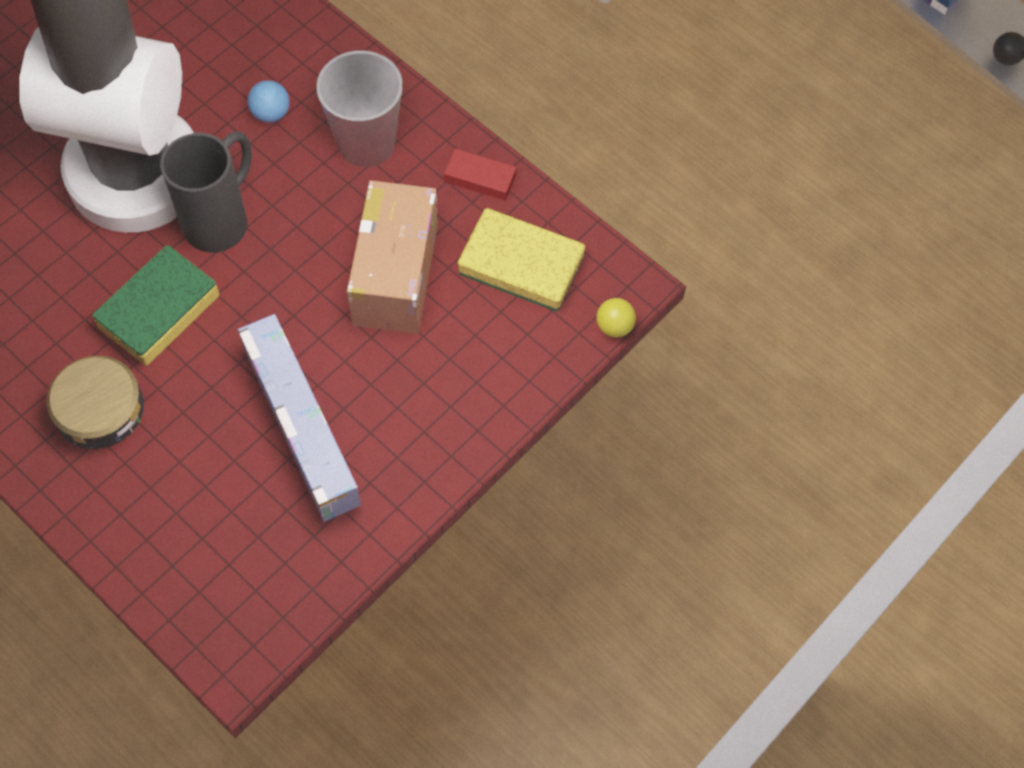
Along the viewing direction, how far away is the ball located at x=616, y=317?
1.43 meters

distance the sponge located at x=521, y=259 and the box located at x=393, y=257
0.13 meters

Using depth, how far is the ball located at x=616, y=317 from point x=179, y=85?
0.48 meters

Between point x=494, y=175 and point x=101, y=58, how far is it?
0.41 meters

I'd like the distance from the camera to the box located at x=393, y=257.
1.42 meters

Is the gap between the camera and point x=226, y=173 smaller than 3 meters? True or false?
true

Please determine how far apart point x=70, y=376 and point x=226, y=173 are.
0.24 meters

